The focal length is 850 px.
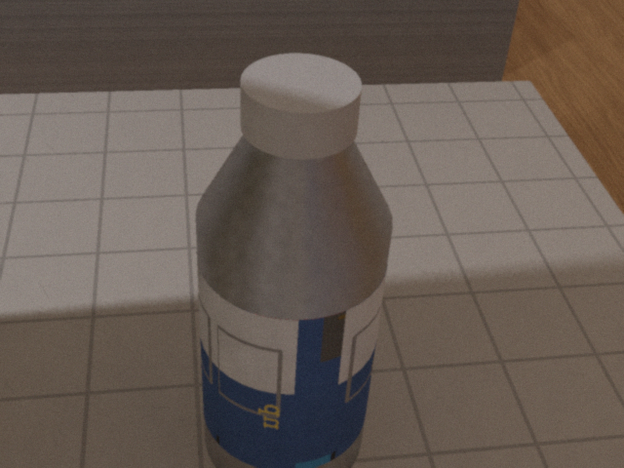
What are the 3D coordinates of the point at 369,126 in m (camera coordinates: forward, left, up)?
(0.454, -0.031, 0.058)

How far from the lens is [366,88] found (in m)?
0.49

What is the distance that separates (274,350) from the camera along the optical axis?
230mm

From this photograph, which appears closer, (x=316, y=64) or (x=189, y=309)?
(x=316, y=64)

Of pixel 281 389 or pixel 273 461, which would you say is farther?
pixel 273 461

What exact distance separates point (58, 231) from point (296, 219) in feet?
0.64

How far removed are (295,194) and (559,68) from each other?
2.03 metres

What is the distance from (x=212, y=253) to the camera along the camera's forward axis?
0.22 metres

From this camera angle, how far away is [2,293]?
340mm

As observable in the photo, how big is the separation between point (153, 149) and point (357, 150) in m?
0.23

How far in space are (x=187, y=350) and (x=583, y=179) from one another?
22.3 centimetres

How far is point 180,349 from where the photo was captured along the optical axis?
32.2cm

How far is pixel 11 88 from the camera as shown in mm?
530

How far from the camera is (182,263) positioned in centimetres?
36.0

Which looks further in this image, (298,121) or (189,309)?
(189,309)

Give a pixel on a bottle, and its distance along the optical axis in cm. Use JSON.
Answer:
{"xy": [291, 273], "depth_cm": 21.3}

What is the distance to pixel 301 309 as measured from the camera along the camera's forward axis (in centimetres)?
22.0

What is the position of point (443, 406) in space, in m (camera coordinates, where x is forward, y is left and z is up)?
(0.307, -0.048, -0.063)
